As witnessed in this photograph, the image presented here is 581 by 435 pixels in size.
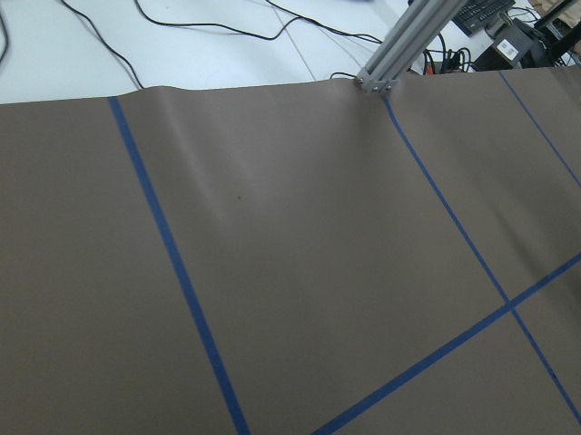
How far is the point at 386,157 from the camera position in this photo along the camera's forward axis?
1.981 feet

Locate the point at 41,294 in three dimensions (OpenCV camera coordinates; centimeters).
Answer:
(-20.1, 6.1, 33.9)

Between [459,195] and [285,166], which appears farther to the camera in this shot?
[459,195]

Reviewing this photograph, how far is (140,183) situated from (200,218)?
0.225 feet

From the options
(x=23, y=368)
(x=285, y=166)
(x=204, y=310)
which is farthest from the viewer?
(x=285, y=166)

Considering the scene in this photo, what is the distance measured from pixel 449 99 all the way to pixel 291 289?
51.3cm

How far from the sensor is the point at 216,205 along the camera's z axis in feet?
1.467

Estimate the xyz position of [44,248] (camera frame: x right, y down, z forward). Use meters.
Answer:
(-0.209, 0.025, 0.356)

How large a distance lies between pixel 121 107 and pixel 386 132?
37.1cm

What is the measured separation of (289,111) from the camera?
1.842ft

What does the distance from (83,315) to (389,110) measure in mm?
517

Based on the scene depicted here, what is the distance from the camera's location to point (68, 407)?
0.313m

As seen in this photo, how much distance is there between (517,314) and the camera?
568 millimetres

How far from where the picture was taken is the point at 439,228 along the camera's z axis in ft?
1.908

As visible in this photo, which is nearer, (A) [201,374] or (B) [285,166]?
(A) [201,374]

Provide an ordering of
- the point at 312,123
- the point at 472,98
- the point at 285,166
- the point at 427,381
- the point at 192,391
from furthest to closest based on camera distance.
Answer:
the point at 472,98 > the point at 312,123 > the point at 285,166 > the point at 427,381 > the point at 192,391

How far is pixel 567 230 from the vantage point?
72.0cm

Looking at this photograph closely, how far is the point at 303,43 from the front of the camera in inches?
32.63

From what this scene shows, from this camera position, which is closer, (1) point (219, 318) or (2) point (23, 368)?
(2) point (23, 368)

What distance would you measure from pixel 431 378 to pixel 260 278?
220mm

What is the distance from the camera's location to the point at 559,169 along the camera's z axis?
0.811m

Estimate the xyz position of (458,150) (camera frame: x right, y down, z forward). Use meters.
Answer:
(0.276, -0.112, 0.690)

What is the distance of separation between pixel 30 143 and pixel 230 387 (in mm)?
291
